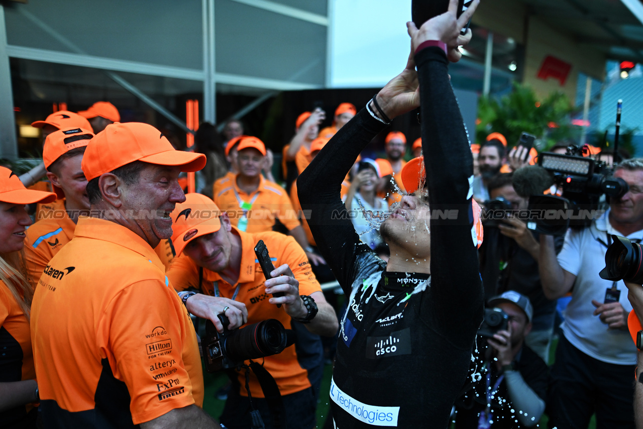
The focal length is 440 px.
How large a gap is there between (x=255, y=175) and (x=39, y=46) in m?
3.57

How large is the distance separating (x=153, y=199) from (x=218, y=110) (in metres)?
7.25

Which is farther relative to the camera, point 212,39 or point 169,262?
point 212,39

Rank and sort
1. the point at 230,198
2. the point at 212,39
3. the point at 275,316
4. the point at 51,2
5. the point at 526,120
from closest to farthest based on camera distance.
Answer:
the point at 275,316, the point at 230,198, the point at 51,2, the point at 212,39, the point at 526,120

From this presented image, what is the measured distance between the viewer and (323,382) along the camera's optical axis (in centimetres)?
445

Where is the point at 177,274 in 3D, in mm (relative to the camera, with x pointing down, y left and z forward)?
(354, 855, 2615)

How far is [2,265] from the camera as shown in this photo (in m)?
1.99

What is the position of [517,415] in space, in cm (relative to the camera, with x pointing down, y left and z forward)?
(125, -122, 274)

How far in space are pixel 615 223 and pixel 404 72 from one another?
223cm

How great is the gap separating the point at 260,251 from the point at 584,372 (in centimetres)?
240

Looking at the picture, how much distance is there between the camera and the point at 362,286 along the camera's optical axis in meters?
1.74

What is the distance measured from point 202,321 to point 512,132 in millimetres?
10154

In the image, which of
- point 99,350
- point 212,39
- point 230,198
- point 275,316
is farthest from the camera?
point 212,39

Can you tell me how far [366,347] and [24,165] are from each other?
385cm

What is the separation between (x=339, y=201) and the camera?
1884mm

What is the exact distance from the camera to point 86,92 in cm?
656

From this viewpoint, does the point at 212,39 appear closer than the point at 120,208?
No

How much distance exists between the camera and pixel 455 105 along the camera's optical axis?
124 cm

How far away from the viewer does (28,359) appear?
1967 millimetres

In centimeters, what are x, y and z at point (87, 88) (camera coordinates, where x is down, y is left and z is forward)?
(-188, 349, 656)

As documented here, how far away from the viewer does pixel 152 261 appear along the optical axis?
1560 mm

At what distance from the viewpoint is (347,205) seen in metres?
4.61

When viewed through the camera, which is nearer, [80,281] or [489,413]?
[80,281]
